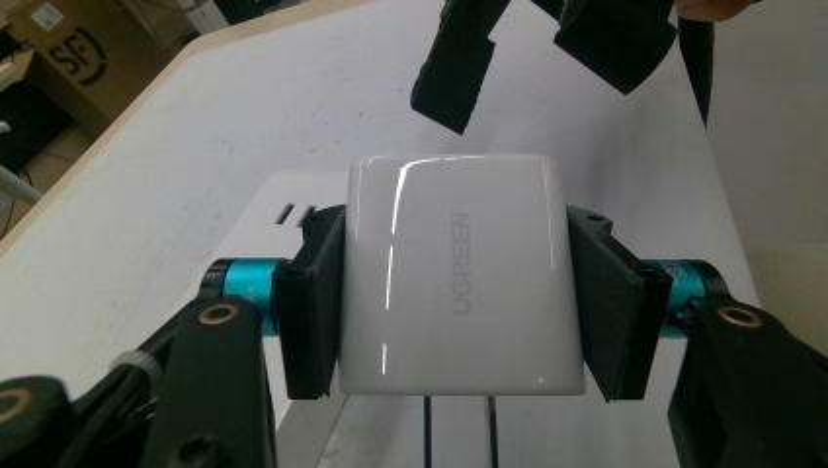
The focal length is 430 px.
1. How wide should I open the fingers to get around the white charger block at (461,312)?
About 4.0 centimetres.
